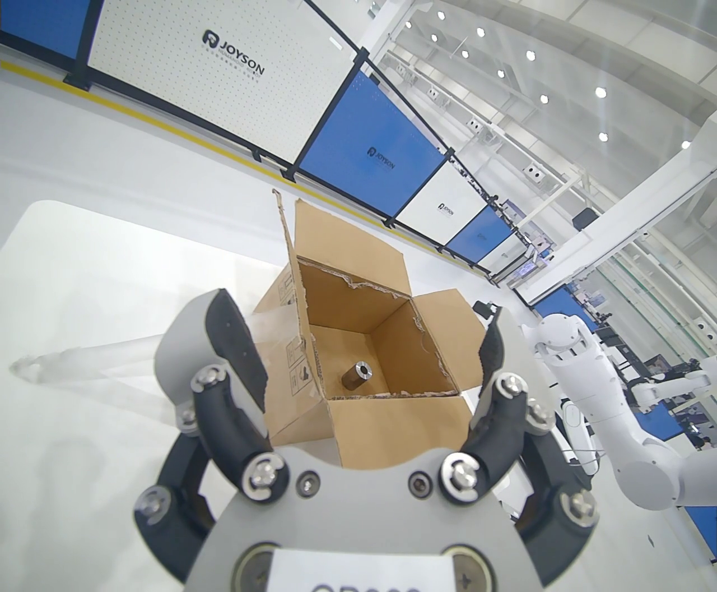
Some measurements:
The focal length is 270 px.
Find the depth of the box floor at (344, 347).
60.3 centimeters.
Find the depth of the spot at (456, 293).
62.4 centimeters.
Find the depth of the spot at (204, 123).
191.2 centimeters.
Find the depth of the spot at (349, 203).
300.9 centimeters.
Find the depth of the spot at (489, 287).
490.4 centimeters.
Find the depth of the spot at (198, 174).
167.4 centimeters.
